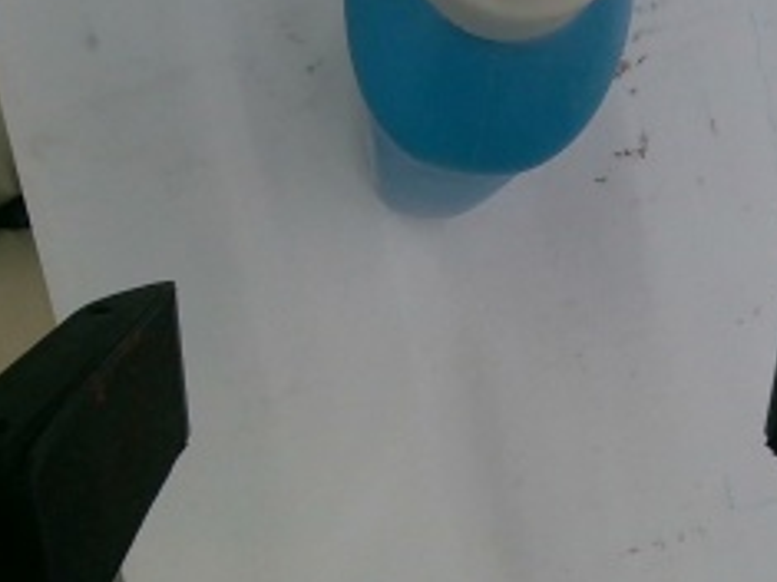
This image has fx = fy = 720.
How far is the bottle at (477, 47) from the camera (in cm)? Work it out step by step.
Physical size ≈ 4.9 cm
Edges: (352, 47), (623, 47)
Apparent size = 623 - 352 = 271 px
Distance = focal length × physical size / apparent size = 720 × 4.9 / 271 = 13.0 cm
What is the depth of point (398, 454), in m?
0.293
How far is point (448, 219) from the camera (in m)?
0.286
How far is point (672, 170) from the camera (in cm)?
28.8
